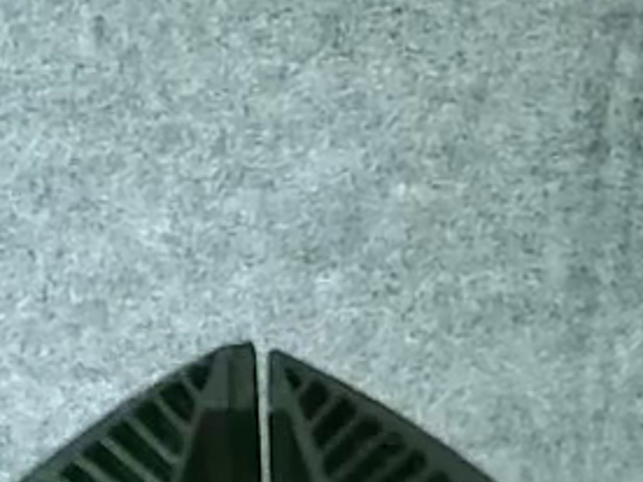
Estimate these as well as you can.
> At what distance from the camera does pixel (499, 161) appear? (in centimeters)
About 23.8 centimeters
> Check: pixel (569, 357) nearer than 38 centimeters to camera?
Yes
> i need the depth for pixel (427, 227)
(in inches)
About 9.6 inches
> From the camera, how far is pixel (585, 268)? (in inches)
About 9.0 inches
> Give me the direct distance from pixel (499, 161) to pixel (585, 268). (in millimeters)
About 31 millimeters
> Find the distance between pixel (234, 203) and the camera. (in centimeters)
About 26.2 centimeters
